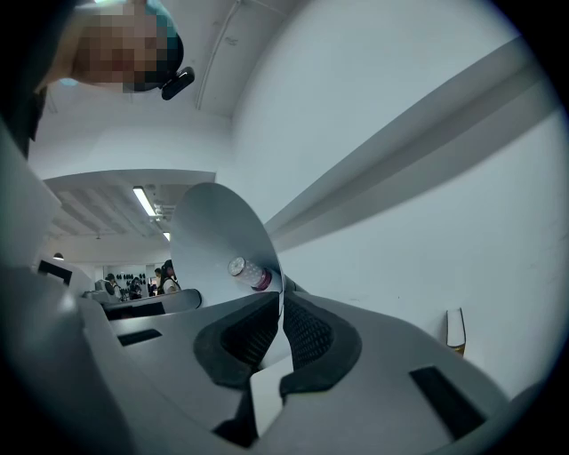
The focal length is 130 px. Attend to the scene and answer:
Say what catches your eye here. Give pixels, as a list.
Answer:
- bulb (249, 271)

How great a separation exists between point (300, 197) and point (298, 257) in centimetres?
36.2

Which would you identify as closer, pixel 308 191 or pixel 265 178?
pixel 308 191

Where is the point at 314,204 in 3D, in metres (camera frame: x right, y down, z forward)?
(0.148, -0.103, 0.643)

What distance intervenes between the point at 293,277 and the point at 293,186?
1.750 ft

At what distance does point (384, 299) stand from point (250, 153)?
3.582 feet

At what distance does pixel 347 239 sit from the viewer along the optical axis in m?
0.50

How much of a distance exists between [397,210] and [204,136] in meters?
1.70

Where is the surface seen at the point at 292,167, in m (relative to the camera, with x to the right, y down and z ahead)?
(0.035, -0.233, 0.508)

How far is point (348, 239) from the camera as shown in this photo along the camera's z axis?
1.634 ft

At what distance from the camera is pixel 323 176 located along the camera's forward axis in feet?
1.33

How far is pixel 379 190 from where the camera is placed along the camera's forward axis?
15.58 inches

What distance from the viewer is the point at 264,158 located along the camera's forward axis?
0.70 metres

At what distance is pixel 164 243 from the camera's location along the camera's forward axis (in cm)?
455.9

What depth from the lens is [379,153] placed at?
329 mm

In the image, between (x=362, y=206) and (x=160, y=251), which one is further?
(x=160, y=251)

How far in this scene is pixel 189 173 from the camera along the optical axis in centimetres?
100.2
